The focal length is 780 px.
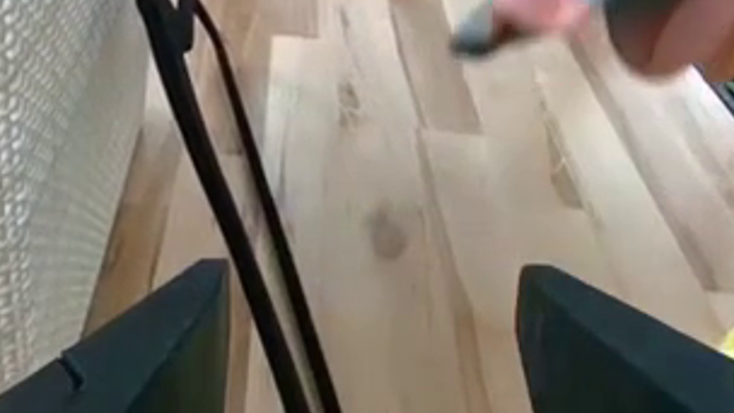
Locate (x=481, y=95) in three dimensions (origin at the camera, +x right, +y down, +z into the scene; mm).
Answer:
(75, -74, 524)

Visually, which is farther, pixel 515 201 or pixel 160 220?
pixel 515 201

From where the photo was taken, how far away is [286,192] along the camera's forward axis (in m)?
0.41

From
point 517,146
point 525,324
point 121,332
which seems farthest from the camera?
point 517,146

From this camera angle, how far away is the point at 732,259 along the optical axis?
1.404ft

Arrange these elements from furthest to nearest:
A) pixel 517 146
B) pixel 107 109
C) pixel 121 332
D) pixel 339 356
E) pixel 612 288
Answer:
pixel 517 146, pixel 612 288, pixel 339 356, pixel 107 109, pixel 121 332

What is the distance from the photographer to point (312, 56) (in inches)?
20.81

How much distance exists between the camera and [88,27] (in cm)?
21.4

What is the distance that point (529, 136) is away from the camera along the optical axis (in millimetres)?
494

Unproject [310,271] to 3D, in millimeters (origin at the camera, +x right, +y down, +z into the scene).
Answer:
(-27, 30, 366)

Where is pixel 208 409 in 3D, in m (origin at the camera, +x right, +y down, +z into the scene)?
(-0.019, 0.024, 0.092)

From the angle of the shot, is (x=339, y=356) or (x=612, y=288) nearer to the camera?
(x=339, y=356)

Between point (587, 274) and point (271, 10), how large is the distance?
30.7 centimetres

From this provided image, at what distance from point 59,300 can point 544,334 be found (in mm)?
187

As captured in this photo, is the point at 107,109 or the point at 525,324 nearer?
the point at 525,324

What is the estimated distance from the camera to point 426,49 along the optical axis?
0.57 meters

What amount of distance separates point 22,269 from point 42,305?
34 mm

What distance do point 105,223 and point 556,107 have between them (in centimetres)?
31.9

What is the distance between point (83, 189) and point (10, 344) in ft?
0.24

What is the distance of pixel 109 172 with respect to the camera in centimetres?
30.7

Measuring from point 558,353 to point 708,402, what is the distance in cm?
2.5

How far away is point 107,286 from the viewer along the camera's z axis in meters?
0.33

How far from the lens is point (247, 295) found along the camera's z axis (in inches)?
13.45
